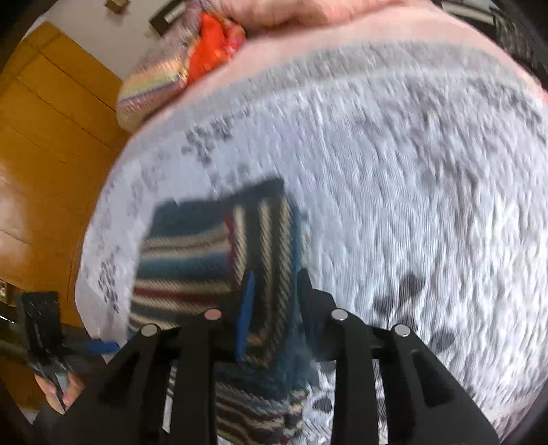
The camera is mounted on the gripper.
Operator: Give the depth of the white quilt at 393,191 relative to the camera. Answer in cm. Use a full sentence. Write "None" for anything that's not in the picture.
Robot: In camera coordinates, the white quilt at 393,191 has a depth of 18.6 centimetres.
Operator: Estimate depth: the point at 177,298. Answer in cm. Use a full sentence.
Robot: The point at 177,298 lies at roughly 19.1 centimetres from the camera.
